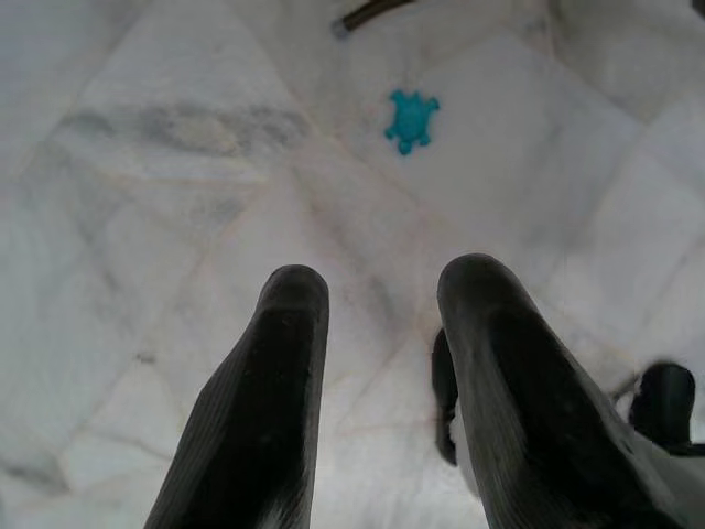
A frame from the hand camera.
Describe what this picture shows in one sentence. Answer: Two dark gripper fingers reach over a pale marble floor with a small turquoise turtle-shaped object on it, and parts of dark footwear show at the lower right.
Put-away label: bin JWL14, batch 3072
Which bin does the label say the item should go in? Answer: Bin JWL14
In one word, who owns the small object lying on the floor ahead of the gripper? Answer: Unknown
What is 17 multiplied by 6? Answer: 17 multiplied by 6 is 102.
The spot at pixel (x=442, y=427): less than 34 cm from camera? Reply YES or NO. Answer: NO
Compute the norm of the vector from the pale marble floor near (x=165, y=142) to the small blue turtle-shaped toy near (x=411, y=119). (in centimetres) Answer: Roughly 37 cm in a straight line.
